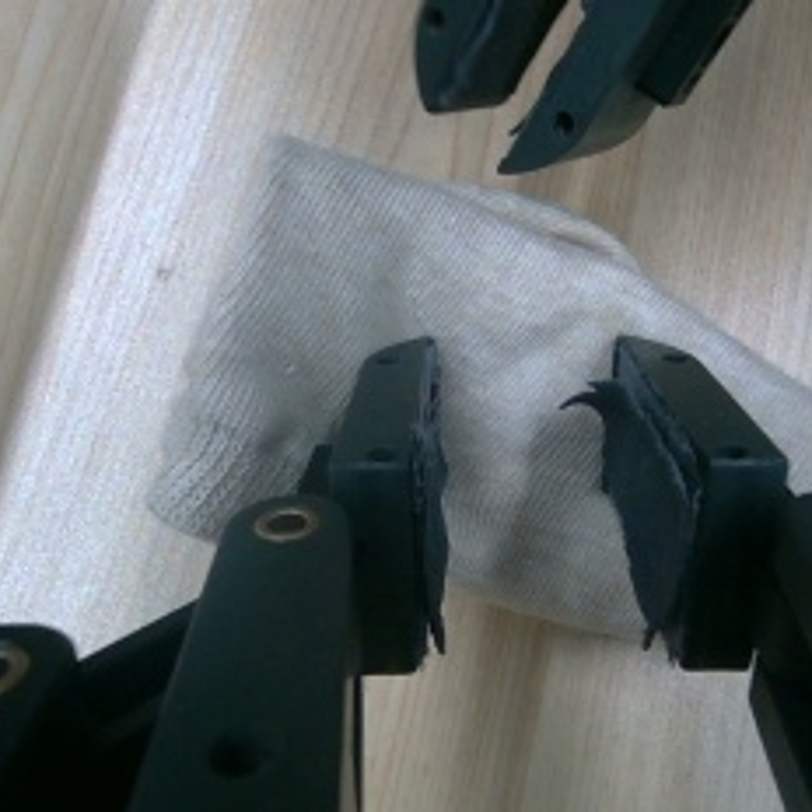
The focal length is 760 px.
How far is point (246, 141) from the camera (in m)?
0.14
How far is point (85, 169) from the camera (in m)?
0.13
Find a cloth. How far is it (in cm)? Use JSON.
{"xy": [386, 257], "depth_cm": 8.7}
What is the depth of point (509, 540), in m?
0.10
